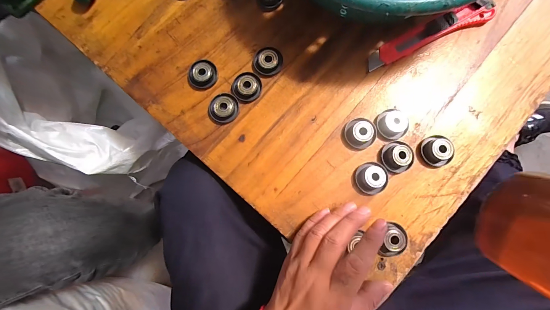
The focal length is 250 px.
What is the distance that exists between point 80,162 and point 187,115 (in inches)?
9.76

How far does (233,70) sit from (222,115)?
0.185 feet

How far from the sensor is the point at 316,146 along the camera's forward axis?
10.72 inches

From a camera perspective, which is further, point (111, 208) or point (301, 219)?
point (111, 208)

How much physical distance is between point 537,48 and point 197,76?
0.382 meters

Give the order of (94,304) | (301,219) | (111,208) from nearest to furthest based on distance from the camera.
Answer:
(301,219), (111,208), (94,304)

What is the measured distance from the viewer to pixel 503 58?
280 mm

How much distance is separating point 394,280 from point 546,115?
760mm

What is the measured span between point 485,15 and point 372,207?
25.0 cm

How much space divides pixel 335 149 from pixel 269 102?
9.0 cm

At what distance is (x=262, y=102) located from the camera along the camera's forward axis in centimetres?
28.0

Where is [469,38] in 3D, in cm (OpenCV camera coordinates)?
(22.1, -13.2, 28.5)

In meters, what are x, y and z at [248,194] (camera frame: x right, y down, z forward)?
(-0.028, 0.042, 0.266)

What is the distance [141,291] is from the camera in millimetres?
628

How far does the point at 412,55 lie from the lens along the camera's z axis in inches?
10.96

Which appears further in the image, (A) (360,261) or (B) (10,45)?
(B) (10,45)

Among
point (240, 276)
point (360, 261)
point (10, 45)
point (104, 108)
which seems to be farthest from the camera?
point (104, 108)

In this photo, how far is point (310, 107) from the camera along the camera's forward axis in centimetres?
27.7

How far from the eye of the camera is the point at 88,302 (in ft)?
1.578

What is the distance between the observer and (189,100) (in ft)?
0.927

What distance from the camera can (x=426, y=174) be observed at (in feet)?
0.866

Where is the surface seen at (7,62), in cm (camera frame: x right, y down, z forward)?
(-44.7, -15.4, 41.8)

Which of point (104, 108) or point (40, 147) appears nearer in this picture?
point (40, 147)
